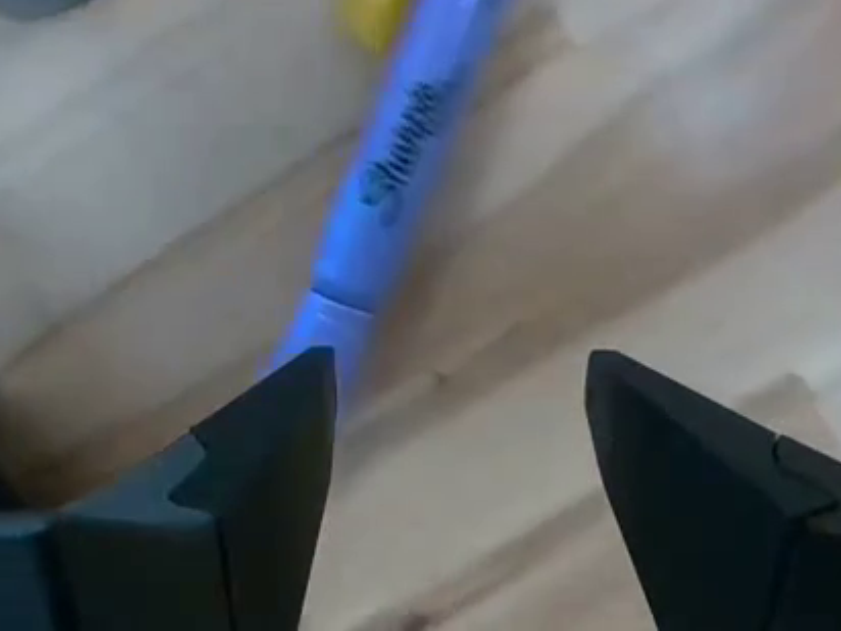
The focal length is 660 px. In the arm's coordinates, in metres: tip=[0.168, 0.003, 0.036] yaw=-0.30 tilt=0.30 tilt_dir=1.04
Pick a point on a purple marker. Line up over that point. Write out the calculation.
Purple marker: pixel (413, 121)
Spot straight below the gripper: (446, 345)
Offset right in the image ~ -0.009 m
Offset up in the image ~ 0.047 m
Image right, in the arm's axes = (cos(yaw), sin(yaw)) = (cos(-0.30), sin(-0.30)) = (0.955, -0.296)
Image up, in the arm's axes = (-sin(yaw), cos(yaw)) = (0.296, 0.955)
Move = offset right * image right + offset up * image up = -0.009 * (0.955, -0.296) + 0.047 * (0.296, 0.955) = (0.005, 0.048) m
New position = tip + move = (0.168, 0.003) + (0.005, 0.048) = (0.173, 0.051) m
Length of the move = sqrt(0.005**2 + 0.048**2) = 0.048 m
Lined up before the move (within 0.02 m)? 0.048 >= 0.02, so no
